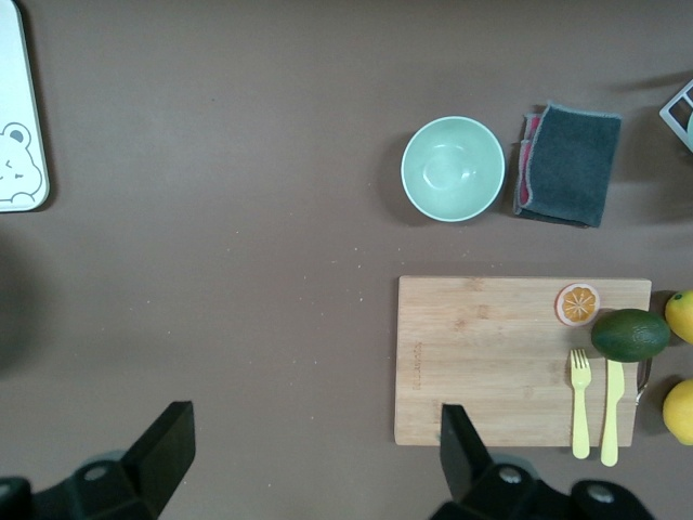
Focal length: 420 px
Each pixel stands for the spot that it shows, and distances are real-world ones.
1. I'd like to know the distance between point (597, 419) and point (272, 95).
It's about 61.0 cm.
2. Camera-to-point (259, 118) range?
Point (259, 118) sits about 53.1 cm away.
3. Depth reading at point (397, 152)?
53.4 cm, roughly.
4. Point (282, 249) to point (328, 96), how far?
Estimated: 20.4 cm.
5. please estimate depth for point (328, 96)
Its depth is about 52.6 cm.
